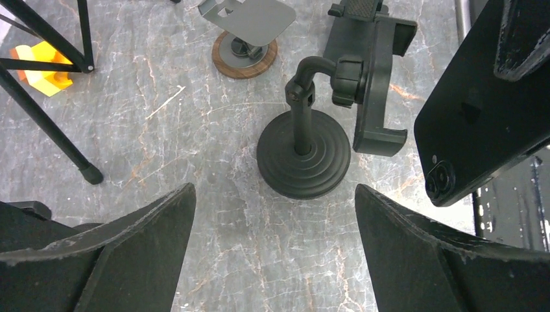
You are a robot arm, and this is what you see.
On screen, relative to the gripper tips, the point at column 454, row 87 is higher.
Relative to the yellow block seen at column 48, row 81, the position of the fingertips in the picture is lower.
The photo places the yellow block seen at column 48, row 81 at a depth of 39.2 centimetres.
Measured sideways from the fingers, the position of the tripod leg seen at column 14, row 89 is 25.2 centimetres to the left.
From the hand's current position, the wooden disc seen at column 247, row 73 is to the left.
